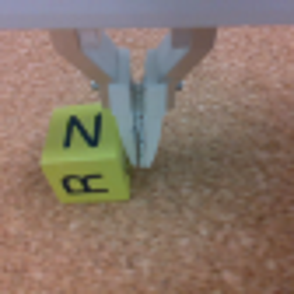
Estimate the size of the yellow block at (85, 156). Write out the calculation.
Actual span ≈ 4.8 cm
Opposite edges: (85, 106), (85, 201)
Span in the image = 201 - 106 = 95 px
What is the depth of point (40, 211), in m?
0.18
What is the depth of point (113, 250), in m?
0.16
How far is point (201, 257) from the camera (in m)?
0.16
